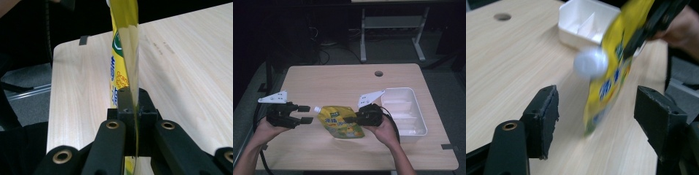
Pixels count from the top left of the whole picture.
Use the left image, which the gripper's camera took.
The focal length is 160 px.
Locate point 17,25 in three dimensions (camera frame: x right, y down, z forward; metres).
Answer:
(-0.611, -0.383, 0.956)

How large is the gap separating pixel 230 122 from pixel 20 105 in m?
1.287

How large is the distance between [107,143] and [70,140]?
0.222 metres

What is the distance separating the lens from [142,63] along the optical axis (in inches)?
14.12

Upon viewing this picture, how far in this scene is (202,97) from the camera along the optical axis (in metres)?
0.280

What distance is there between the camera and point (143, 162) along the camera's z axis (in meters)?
0.223

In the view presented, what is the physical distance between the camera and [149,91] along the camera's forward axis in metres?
0.304

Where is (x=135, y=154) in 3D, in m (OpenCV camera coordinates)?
(0.010, 0.034, 0.080)

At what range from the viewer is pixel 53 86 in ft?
1.138

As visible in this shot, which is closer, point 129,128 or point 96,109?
point 129,128

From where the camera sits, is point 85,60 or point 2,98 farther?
point 2,98

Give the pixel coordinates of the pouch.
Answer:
(125, 55)

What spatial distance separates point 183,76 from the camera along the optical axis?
0.317m

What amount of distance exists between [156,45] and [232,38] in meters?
0.173

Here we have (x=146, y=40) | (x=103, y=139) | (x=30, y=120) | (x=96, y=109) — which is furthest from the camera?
(x=30, y=120)

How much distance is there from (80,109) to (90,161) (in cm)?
25.5

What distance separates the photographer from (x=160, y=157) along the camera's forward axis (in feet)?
0.228

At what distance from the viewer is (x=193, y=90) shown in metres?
0.291
